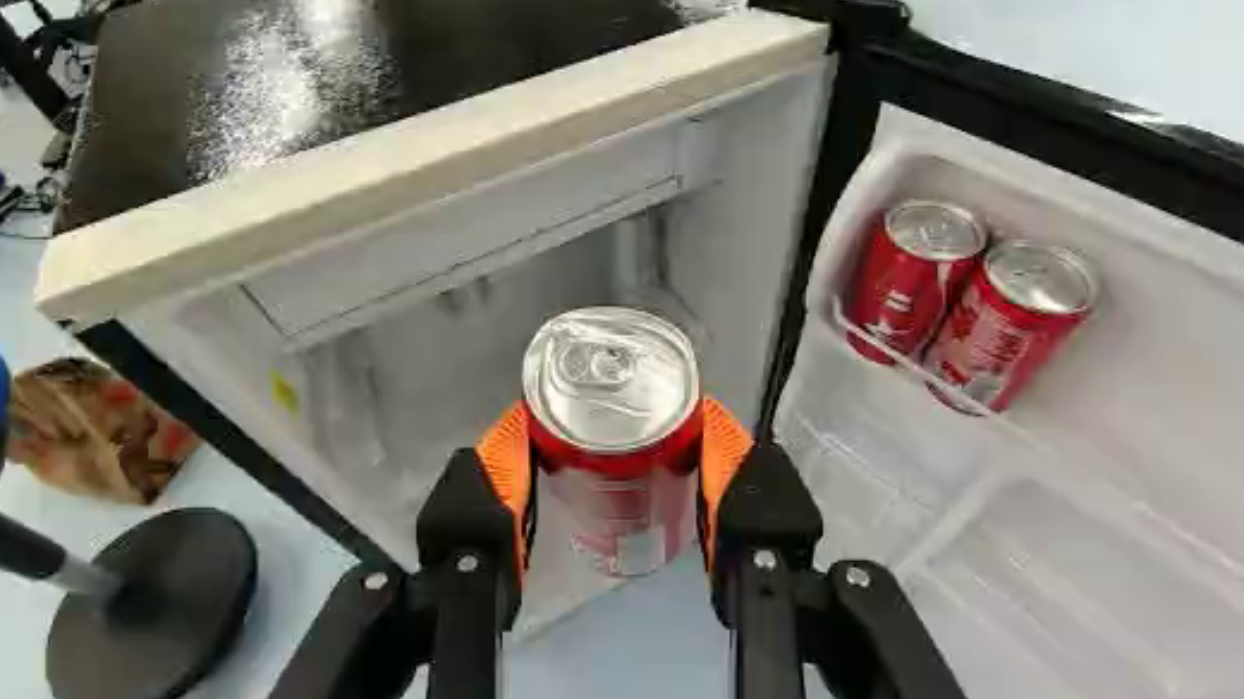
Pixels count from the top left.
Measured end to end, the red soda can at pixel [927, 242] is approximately 3.5 inches.
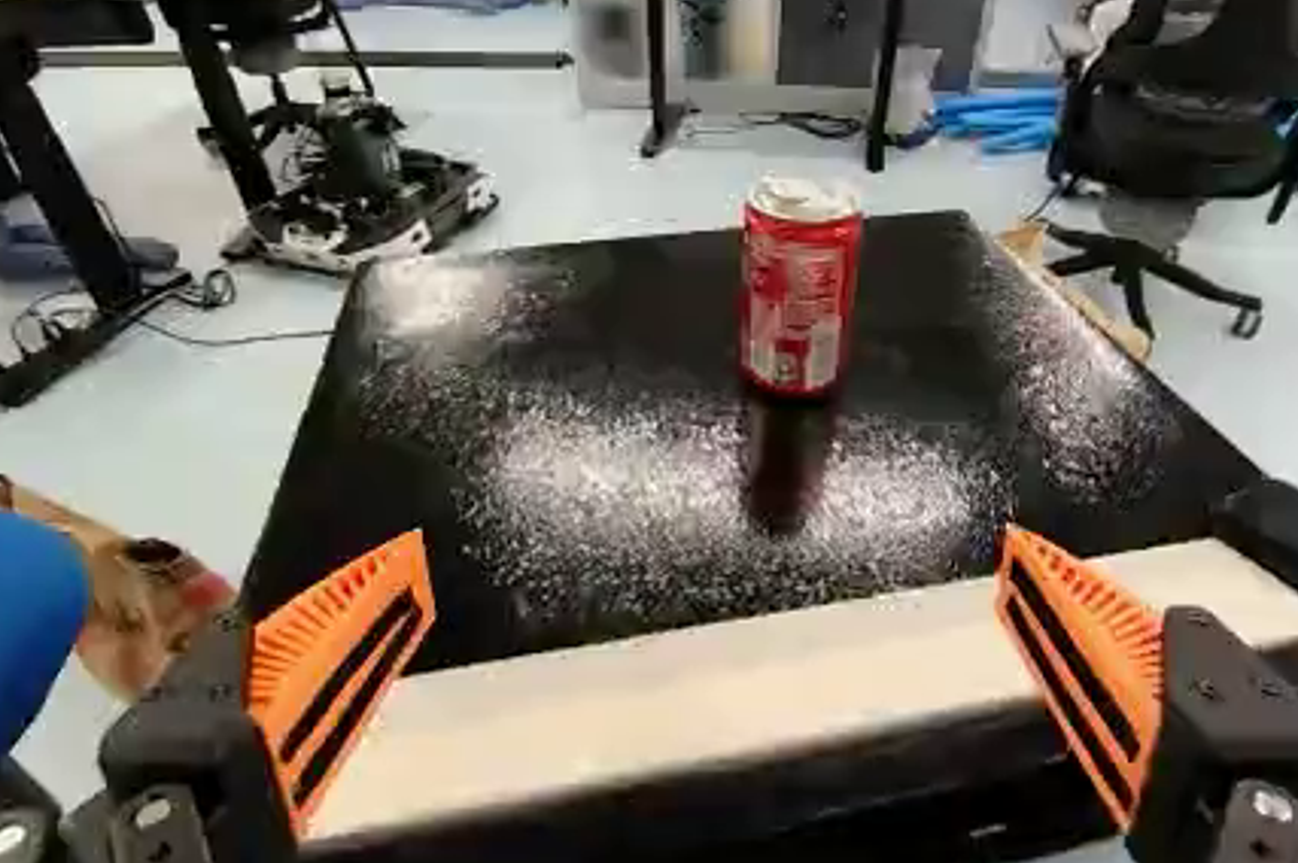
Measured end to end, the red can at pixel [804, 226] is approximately 4.3 inches.
